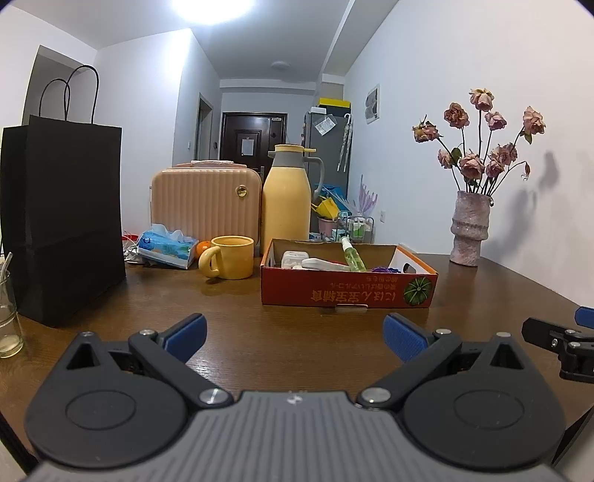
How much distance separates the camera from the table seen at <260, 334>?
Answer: about 38.7 cm
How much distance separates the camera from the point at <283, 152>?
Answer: about 71.9 cm
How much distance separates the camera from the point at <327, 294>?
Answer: about 47.4 cm
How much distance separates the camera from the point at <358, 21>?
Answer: about 193.8 cm
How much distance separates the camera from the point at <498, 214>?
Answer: about 86.7 cm
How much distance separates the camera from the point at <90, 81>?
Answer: about 224.6 cm
